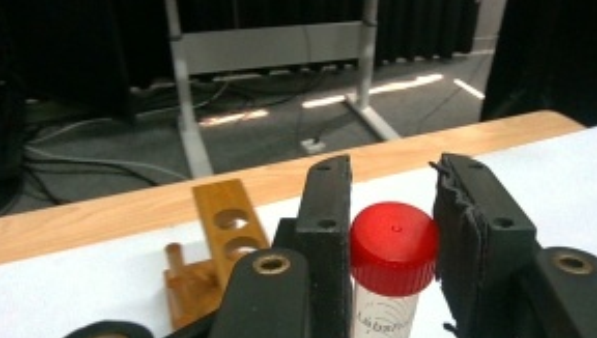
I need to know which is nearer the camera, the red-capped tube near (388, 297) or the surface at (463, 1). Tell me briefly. The nearer one is the red-capped tube near (388, 297).
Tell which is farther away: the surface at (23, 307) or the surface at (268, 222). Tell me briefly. The more distant is the surface at (268, 222).
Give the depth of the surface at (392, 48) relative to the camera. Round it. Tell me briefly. The camera is 2.4 m from the surface at (392, 48).
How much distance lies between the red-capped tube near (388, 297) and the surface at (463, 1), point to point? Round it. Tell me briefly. Approximately 2.7 m.
